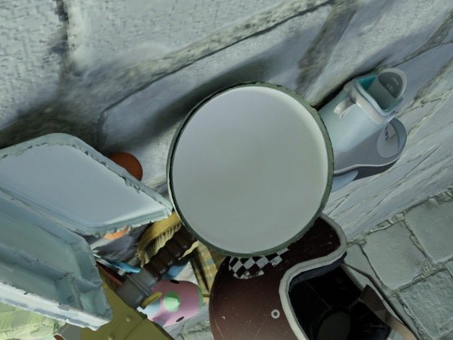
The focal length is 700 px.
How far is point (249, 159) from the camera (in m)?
0.60
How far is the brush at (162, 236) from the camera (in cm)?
93.9
